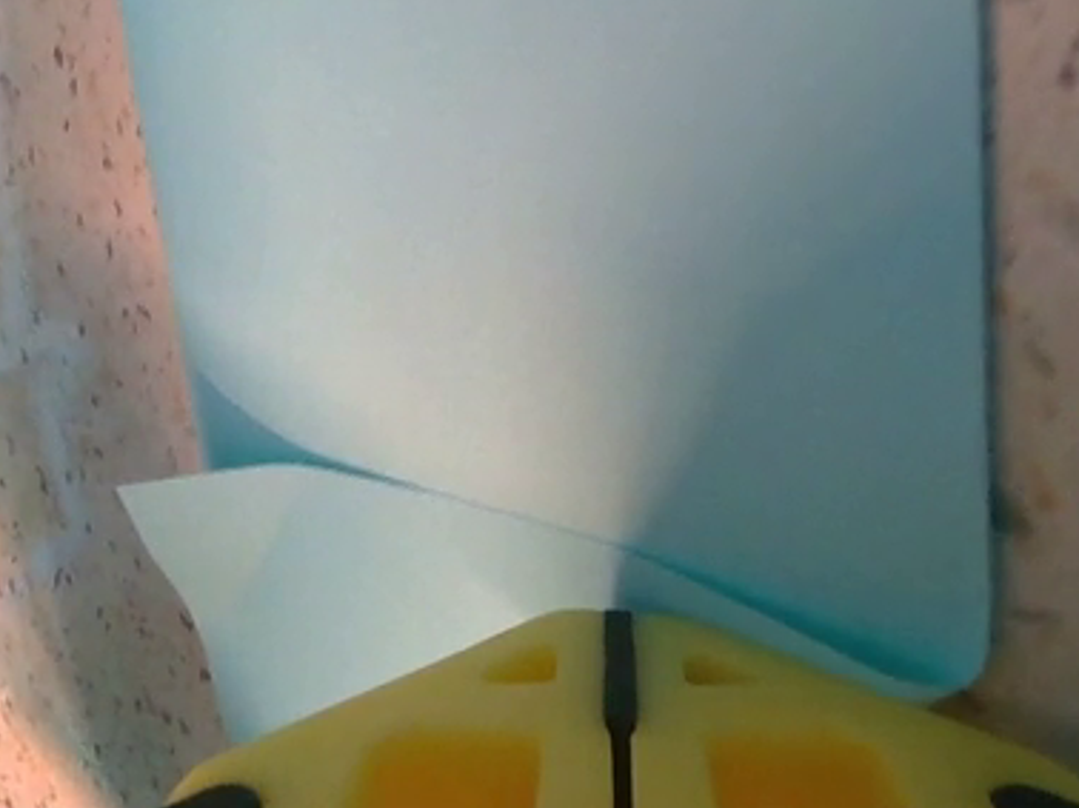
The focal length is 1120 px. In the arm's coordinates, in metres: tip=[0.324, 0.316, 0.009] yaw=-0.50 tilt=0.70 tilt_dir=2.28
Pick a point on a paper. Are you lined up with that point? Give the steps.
Paper: pixel (326, 583)
Going straight down, the gripper lands at: (640, 653)
Gap right in the image: about -0.044 m
Gap up in the image: about -0.009 m (measured parallel to the ground, though from here the point appears above the landing spot)
Image right, in the arm's axes = (cos(yaw), sin(yaw)) = (cos(-0.50), sin(-0.50)) = (0.878, -0.479)
Image up, in the arm's axes = (-sin(yaw), cos(yaw)) = (0.479, 0.878)
Move = gap right * image right + gap up * image up = -0.044 * (0.878, -0.479) + (-0.009) * (0.479, 0.878) = (-0.043, 0.013) m
Goal = tip + move = (0.324, 0.316) + (-0.043, 0.013) = (0.281, 0.329) m
Length of the move = sqrt((-0.043)^2 + 0.013^2) = 0.045 m
Lined up (within 0.02 m)? 0.045 >= 0.02, so no
